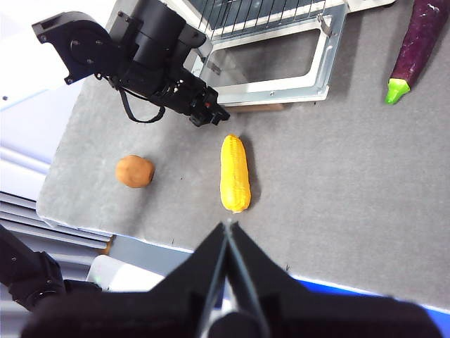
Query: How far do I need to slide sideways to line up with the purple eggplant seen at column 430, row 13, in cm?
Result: 25.0 right
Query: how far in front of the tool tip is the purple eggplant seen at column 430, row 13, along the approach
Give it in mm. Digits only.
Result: 321
